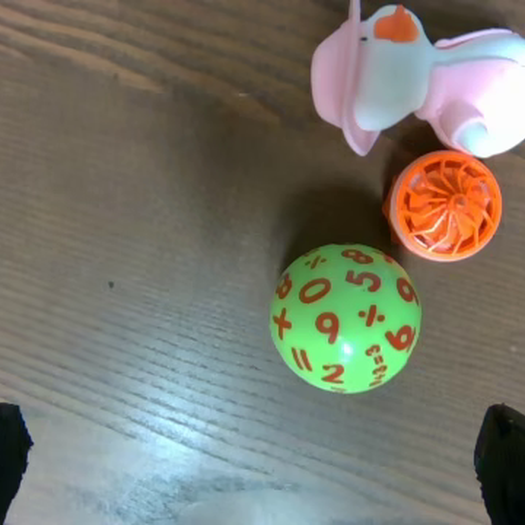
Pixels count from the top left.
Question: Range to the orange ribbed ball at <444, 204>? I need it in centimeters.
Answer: It's roughly 21.8 cm from the lens.

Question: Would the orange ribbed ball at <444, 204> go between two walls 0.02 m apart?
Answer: No

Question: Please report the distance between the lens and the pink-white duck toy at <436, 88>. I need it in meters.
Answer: Its depth is about 0.202 m.

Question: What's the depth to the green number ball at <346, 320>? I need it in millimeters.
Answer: Roughly 182 mm.

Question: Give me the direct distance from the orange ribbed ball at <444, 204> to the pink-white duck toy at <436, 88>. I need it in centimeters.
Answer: 5.2 cm or so.

